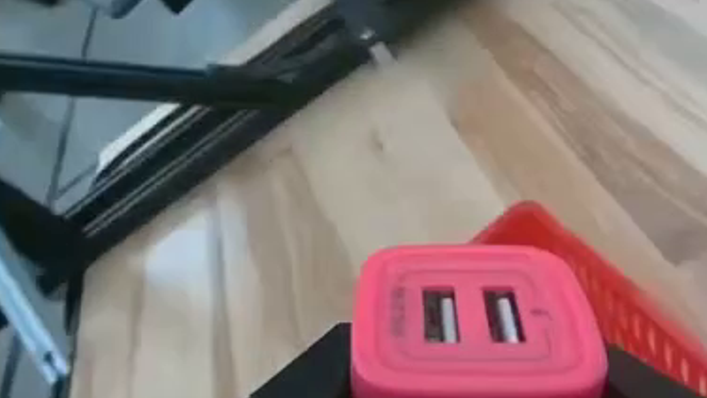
Q: Relative to the bright pink cube near (x=477, y=393), how far back does the surface at (x=376, y=106) sit? Reply in plain English.
A: Approximately 35.9 cm.
Q: Give me the range from the camera to the surface at (x=543, y=193). Reply in plain English.
A: Close to 30.0 cm.
Q: Please determine how far apart the bright pink cube near (x=477, y=393) and the surface at (x=651, y=117) are. Reply in plain English.
A: About 26.2 cm.
Q: From the camera's point of view, is the surface at (x=692, y=397) more than 10 cm away?
A: No
Q: Find which of the surface at (x=362, y=185) and the surface at (x=494, y=325) lies farther from the camera. Reply in plain English.
A: the surface at (x=362, y=185)
Q: Tell me how far into the scene the surface at (x=651, y=117) sits, measured from the camera. Reply in plain English.
A: Looks like 29.0 cm.
Q: the camera and the surface at (x=213, y=327) more than 16 cm apart?
A: Yes
Q: For the log: distance between the surface at (x=362, y=185) and the surface at (x=494, y=325)? Reply in plain English.
A: approx 30.6 cm
